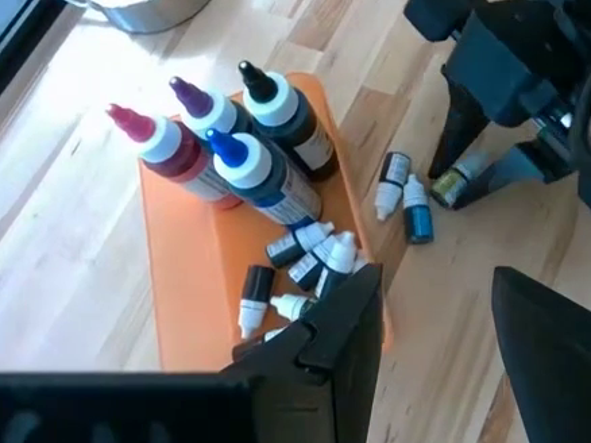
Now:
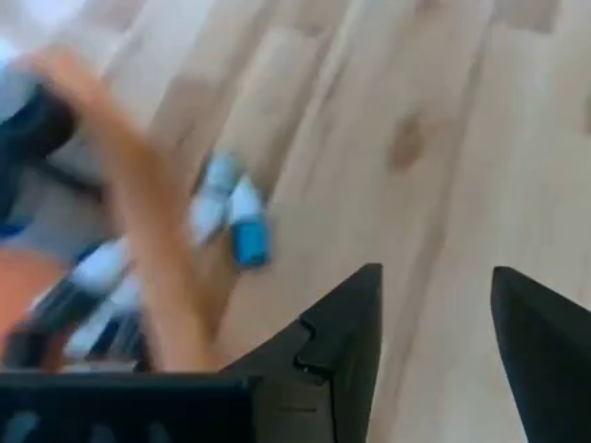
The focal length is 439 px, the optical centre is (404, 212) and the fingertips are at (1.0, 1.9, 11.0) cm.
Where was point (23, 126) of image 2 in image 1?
[288, 128]
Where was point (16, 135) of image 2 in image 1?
[283, 134]
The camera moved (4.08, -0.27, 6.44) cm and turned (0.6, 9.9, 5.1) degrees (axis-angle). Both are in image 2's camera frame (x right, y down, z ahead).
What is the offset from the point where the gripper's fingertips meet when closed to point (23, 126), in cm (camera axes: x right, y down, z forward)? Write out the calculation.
In image 1: (288, 128)
Lens distortion: small
With the camera's turn undone = (288, 128) rotated by (-0.6, -9.9, -5.1) degrees = (195, 142)
Shift in x = 195 − 23 = 172 px
Pixels from centre = 195 − 404 = -209 px
Depth = (focal length × move right − pixels from centre × move ahead) ÷ shift = (439 × 4.08 − (-209) × 6.44) ÷ 172 = (1791.12 − (-1345.96)) ÷ 172 = 3137.08 ÷ 172 = 18.2 cm
Right of the camera ≈ -16.0 cm
Down from the camera ≈ -3.6 cm
Offset = (right, down, depth) − fingertips = (-16.0, -3.6, 18.2) − (1.0, 1.9, 11.0) = (-17.0, -5.5, 7.2) cm
Is that point where the fingertips would close? no
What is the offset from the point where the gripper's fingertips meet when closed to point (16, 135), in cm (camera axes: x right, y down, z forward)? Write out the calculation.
In image 1: (283, 134)
Lens distortion: small
With the camera's turn undone = (283, 134) rotated by (-0.6, -9.9, -5.1) degrees = (190, 149)
Shift in x = 190 − 16 = 174 px
Pixels from centre = 190 − 404 = -214 px
Depth = (focal length × move right − pixels from centre × move ahead) ÷ shift = (439 × 4.08 − (-214) × 6.44) ÷ 174 = (1791.12 − (-1378.16)) ÷ 174 = 3169.28 ÷ 174 = 18.2 cm
Right of the camera ≈ -16.3 cm
Down from the camera ≈ -3.2 cm
Offset = (right, down, depth) − fingertips = (-16.3, -3.2, 18.2) − (1.0, 1.9, 11.0) = (-17.3, -5.1, 7.2) cm
Is that point where the fingertips would close? no
